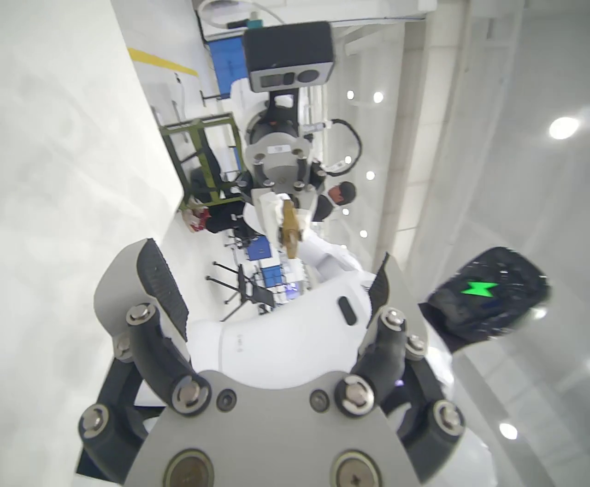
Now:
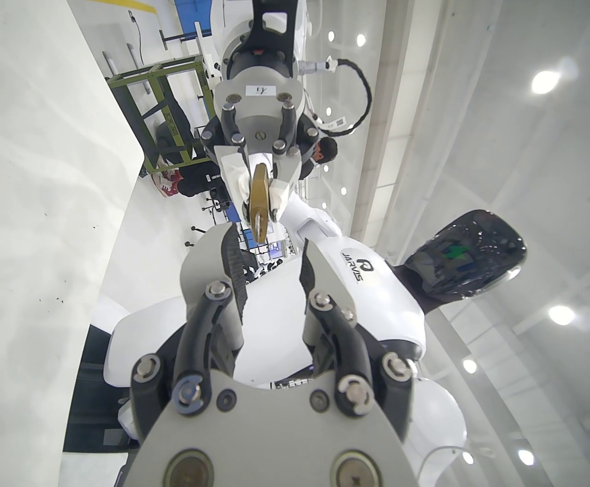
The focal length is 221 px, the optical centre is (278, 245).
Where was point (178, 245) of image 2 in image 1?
[199, 278]
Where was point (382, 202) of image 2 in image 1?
[404, 245]
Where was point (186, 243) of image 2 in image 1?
[206, 277]
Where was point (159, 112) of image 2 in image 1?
[195, 158]
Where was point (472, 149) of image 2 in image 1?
[494, 193]
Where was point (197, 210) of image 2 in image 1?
[219, 247]
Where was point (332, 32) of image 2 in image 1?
[351, 91]
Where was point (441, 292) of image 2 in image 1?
[467, 330]
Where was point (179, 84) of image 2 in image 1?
[214, 136]
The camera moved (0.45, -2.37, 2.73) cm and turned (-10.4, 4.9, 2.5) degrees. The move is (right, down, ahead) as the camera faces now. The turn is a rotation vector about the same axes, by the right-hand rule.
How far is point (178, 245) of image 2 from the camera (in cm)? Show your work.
Match in image 1: (199, 278)
Lens distortion: small
Corrected for the turn = (199, 278) rotated by (10.4, -4.9, -2.5) degrees = (179, 242)
Parallax in y = 242 - 245 = -3 px, too small to triangulate
Depth by eye ≈ 239.0 cm
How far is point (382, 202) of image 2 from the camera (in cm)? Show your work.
Match in image 1: (404, 245)
Lens distortion: small
Corrected for the turn = (404, 245) rotated by (10.4, -4.9, -2.5) degrees = (381, 200)
Parallax in y = 200 - 202 = -2 px, too small to triangulate
Depth by eye ≈ 462.2 cm
